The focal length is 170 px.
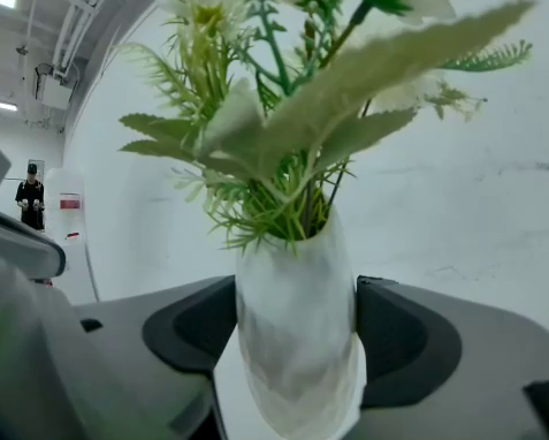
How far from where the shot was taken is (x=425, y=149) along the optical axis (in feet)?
0.573

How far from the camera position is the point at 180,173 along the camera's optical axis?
0.364 metres

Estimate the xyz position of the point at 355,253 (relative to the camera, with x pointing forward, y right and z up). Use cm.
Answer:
(23.3, 11.3, -5.1)

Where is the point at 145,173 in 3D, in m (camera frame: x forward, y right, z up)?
(0.441, -0.377, 0.123)

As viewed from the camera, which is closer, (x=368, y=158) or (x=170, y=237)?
(x=368, y=158)

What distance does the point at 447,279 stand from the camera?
0.588ft

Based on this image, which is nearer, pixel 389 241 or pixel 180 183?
pixel 389 241

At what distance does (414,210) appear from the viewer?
192mm

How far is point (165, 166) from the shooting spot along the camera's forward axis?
0.394m

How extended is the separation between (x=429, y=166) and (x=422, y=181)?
0.024 meters

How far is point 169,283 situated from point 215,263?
0.186 metres

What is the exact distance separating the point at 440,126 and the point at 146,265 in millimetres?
725

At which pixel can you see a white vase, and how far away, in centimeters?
(296, 338), 6.6 centimeters

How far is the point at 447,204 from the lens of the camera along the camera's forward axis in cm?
17.1

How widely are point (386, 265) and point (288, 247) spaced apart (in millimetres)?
219

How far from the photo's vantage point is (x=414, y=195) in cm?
19.0

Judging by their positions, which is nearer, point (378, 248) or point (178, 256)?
point (378, 248)

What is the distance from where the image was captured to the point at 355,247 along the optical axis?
0.759 ft
